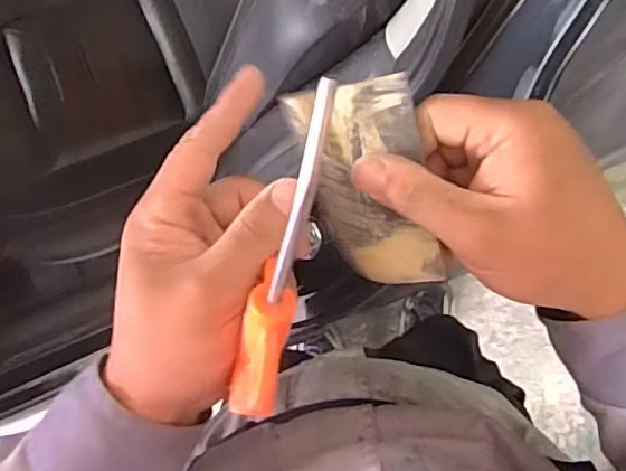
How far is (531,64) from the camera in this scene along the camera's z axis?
0.431 metres

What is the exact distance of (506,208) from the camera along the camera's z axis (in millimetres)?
260

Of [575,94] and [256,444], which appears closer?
[256,444]

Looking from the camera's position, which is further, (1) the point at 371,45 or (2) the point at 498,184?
(1) the point at 371,45

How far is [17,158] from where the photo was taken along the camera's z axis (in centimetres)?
104.6

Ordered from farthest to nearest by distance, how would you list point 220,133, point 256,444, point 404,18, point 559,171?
point 404,18 → point 256,444 → point 220,133 → point 559,171

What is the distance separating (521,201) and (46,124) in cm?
96.6

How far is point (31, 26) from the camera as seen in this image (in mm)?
1007

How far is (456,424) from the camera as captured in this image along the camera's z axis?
37.2 centimetres

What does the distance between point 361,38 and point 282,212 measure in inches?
10.62

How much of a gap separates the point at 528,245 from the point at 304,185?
0.107 meters

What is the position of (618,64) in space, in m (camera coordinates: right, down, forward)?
(0.212, -0.119, 0.436)

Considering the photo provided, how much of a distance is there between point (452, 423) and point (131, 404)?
0.186m

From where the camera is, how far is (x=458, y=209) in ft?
0.878

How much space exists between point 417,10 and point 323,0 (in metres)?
0.071

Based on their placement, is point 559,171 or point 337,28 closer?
point 559,171

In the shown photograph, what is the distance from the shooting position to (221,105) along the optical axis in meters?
0.294

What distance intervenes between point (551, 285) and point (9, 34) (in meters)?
1.009

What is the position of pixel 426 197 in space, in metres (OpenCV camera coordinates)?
(0.049, -0.017, 0.273)

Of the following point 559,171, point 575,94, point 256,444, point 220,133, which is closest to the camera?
point 559,171

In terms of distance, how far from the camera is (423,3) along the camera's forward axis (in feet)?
1.505

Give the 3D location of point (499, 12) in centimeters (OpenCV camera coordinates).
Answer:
(12.8, -15.3, 42.7)

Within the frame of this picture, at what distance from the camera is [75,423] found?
0.945ft
